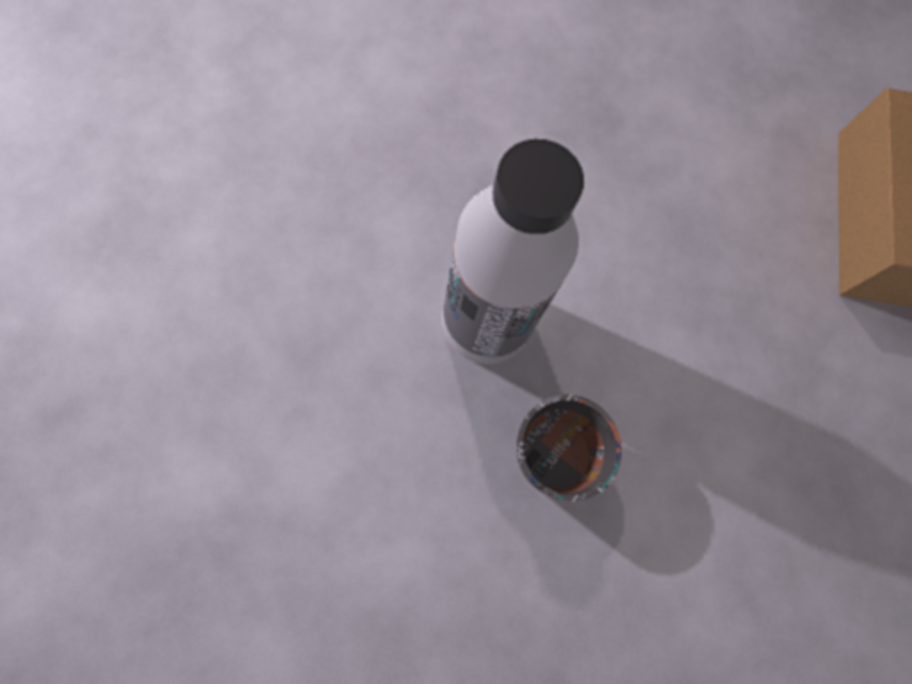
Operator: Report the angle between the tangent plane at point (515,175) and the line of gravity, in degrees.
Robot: 90
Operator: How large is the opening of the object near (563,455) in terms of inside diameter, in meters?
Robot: 0.045
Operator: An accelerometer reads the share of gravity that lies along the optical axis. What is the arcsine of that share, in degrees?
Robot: 73
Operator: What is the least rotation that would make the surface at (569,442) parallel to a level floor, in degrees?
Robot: 0
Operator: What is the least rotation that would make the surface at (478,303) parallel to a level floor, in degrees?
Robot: 90
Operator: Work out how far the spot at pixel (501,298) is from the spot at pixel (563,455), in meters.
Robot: 0.119
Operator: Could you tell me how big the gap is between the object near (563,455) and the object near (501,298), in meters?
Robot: 0.032
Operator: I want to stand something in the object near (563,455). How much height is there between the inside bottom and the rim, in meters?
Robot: 0.032
